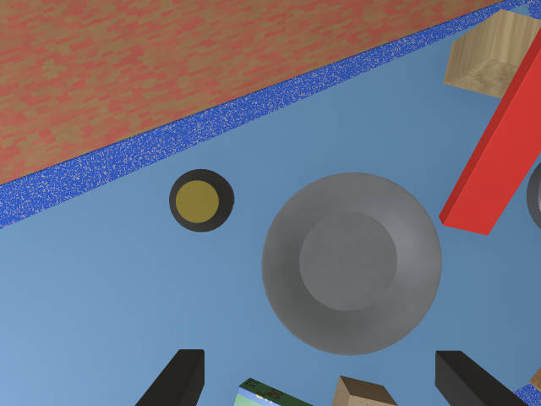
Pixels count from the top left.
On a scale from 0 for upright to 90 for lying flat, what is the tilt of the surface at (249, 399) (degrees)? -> 65°
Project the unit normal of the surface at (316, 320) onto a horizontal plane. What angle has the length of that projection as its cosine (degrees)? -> 64°
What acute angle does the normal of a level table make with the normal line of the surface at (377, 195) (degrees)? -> 27°
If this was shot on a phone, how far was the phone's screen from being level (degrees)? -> 4°
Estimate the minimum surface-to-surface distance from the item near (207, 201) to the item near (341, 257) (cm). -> 3.7 cm
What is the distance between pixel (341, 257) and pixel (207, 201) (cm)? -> 16.3 cm
